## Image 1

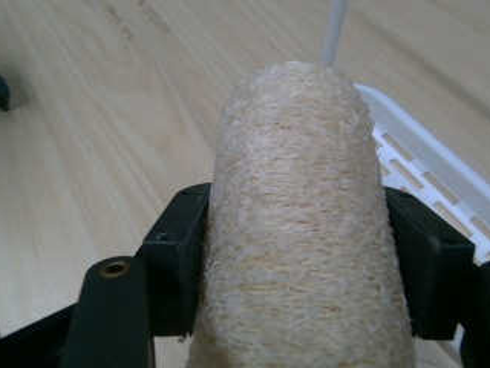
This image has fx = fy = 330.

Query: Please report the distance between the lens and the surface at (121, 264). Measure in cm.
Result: About 6.6 centimeters
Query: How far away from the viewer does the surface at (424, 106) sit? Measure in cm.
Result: About 20.5 centimeters
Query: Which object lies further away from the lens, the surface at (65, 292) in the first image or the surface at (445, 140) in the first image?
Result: The surface at (445, 140) in the first image
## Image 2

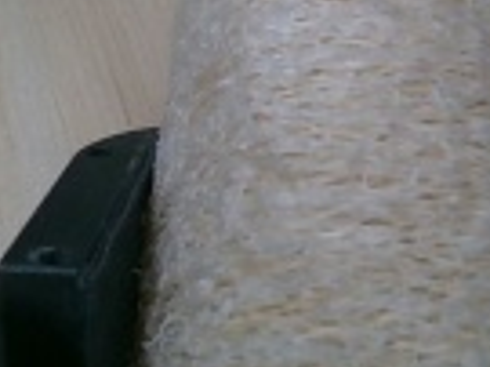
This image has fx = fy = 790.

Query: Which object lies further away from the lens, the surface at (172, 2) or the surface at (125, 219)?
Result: The surface at (172, 2)
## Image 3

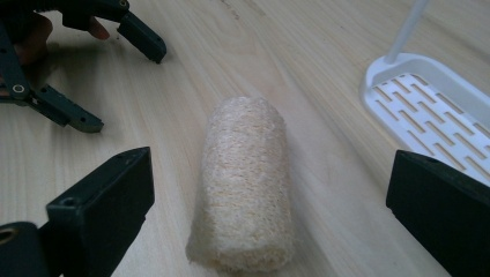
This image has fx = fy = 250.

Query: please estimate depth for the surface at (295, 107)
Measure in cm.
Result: About 19.2 centimeters
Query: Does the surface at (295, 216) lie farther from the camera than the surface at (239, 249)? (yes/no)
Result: Yes
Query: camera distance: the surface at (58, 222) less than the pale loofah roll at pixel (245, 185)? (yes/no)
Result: Yes
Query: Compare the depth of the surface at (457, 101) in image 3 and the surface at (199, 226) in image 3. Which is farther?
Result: The surface at (457, 101) in image 3
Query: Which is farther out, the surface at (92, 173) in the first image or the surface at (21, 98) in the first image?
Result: The surface at (21, 98) in the first image
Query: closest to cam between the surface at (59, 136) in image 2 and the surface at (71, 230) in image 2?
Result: The surface at (71, 230) in image 2
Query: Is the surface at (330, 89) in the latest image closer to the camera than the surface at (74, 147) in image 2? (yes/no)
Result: No
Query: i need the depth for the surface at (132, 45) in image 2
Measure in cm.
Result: About 13.4 centimeters
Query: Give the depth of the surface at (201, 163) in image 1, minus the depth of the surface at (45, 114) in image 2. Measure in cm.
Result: 5.7 centimeters
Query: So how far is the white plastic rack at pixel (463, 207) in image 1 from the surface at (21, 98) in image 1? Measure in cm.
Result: About 26.8 centimeters
